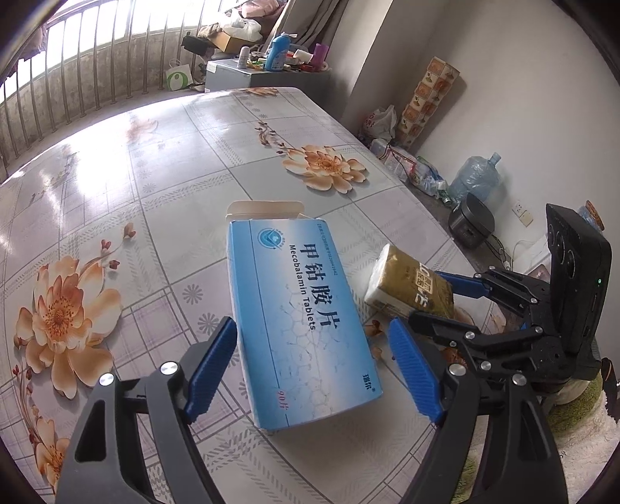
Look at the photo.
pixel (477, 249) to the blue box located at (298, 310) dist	139.7 cm.
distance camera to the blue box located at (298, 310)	12.9 cm.
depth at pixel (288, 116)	32.7 cm.
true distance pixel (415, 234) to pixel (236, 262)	19.9 cm.
